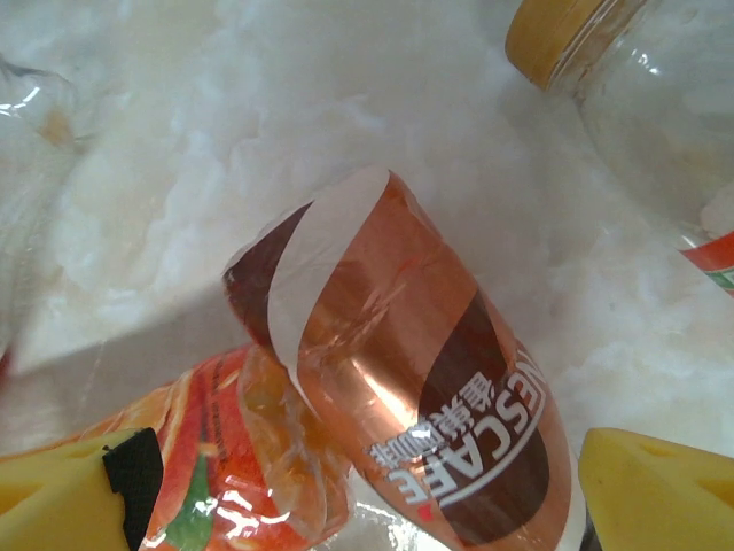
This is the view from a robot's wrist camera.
From where the picture was taken, the orange juice bottle @ [208, 471] is about 11 centimetres away.
The z-distance from the camera to the coffee bottle @ [424, 380] is 10 centimetres.
Ranking the spot at [545, 95] and the yellow-capped bottle @ [574, 47] by depth, the farther comes out as the spot at [545, 95].
Along the camera's viewing axis, the spot at [625, 96] is 14 centimetres out.
Of the spot at [182, 526] and the spot at [709, 66], nearest the camera position is the spot at [182, 526].
The direct distance between the orange juice bottle @ [208, 471] and the yellow-capped bottle @ [574, 47] works out to 14 centimetres.
Measured from the camera, the spot at [247, 149] is 17 centimetres away.
Comparing how far the spot at [473, 63] and the spot at [137, 392] are from the camera, the nearer is the spot at [473, 63].
